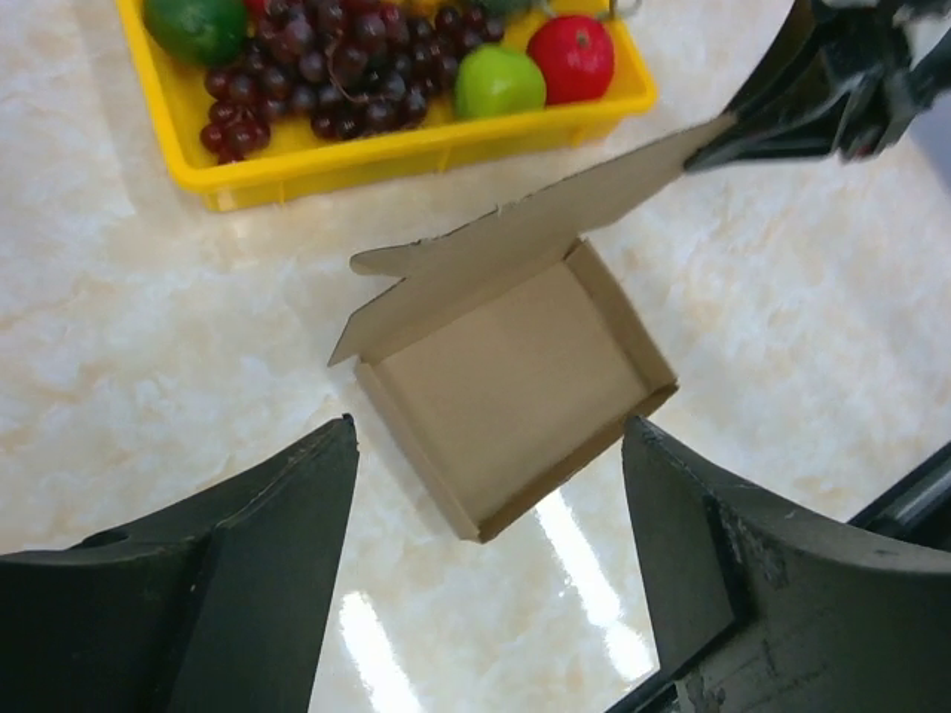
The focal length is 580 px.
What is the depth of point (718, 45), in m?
0.60
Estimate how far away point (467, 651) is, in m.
0.37
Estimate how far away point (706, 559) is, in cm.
9.1
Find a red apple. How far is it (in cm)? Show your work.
Position in the image: (572, 48)
Edges: (536, 63), (615, 53)
Apparent span = √((615 - 536)² + (63 - 53)²) = 80 px
Actual span ≈ 6.3 cm
Distance = focal length × actual span / apparent span = 580 × 6.3 / 80 = 45.7 cm
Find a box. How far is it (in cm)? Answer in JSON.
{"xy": [510, 357], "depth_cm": 43.7}
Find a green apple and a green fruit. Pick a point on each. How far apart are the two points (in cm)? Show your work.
Green apple: at (500, 80), depth ≈ 42.5 cm
Green fruit: at (202, 33), depth ≈ 37.1 cm
Difference in the image plane ≈ 19.4 cm
Depth difference = 42.5 - 37.1 = 5.4 cm
Straight-line distance = √(difference in the image plane² + depth difference²) = √(19.4² + 5.4²) = 20.1 cm
